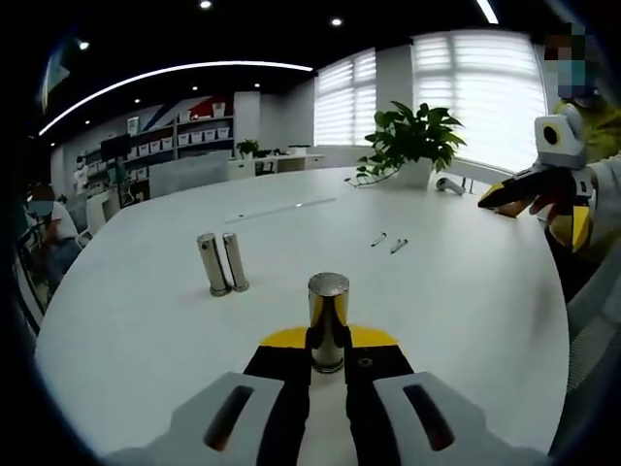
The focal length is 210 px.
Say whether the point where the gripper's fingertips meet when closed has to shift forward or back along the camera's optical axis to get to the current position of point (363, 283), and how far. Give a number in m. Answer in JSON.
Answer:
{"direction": "forward", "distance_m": 0.102}

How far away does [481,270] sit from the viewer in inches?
9.01

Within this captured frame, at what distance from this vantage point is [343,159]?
11.312ft

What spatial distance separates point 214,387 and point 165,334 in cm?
14.0

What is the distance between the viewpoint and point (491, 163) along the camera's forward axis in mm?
1545

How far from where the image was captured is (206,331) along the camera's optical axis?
145 mm

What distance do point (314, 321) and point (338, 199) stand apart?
1.526 ft

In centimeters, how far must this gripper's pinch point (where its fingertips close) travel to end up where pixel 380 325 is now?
6.7

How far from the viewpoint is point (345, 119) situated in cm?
317.7

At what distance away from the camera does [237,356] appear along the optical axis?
12.7 cm

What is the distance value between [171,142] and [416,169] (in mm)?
5040

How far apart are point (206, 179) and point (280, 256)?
844 mm

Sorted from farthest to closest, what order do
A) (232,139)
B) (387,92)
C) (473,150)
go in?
(232,139) → (387,92) → (473,150)

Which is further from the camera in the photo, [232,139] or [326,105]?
[232,139]

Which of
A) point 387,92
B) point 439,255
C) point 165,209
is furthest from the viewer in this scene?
point 387,92

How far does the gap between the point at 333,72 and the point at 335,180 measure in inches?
143.63

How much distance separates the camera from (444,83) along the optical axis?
63.39 inches

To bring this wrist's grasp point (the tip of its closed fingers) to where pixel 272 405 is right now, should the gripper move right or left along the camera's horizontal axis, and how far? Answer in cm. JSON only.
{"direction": "left", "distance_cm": 2.0}

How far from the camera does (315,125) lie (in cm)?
385.4

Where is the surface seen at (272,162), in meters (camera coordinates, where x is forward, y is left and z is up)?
(4.032, 1.116, 1.560)

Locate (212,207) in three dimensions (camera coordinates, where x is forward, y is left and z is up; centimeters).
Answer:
(48.8, 30.1, 7.9)

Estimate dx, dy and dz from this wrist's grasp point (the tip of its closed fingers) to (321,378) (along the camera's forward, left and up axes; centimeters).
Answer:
(0.2, 0.6, -3.9)

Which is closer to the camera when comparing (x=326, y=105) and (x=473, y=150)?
(x=473, y=150)

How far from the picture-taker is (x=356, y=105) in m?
2.882

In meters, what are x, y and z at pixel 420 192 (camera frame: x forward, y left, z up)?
(0.684, -0.350, 0.161)

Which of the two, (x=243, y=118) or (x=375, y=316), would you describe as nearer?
(x=375, y=316)

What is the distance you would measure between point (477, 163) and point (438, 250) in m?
2.195
